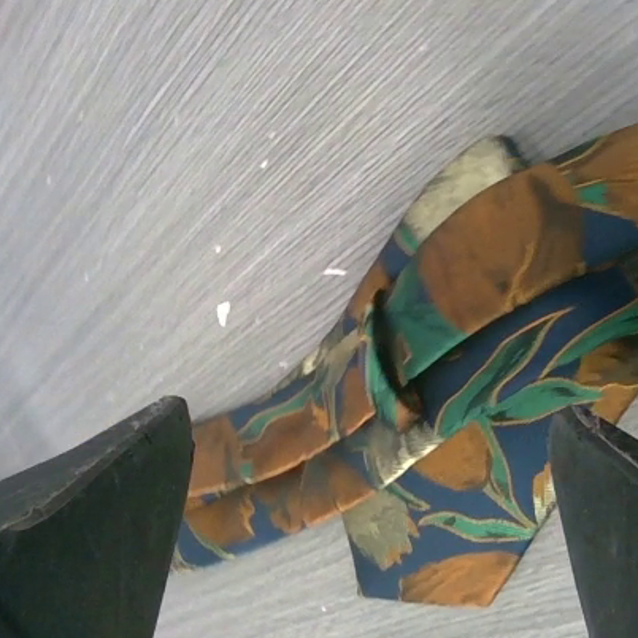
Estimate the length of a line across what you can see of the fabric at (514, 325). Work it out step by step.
Actual span ≈ 8.6 cm
Opposite edges: (396, 231), (621, 411)
Span in pixels = √((621 - 396)² + (411 - 231)²) = 288 px
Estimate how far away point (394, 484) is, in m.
0.248
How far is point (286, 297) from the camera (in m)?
0.271
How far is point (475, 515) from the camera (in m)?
0.235
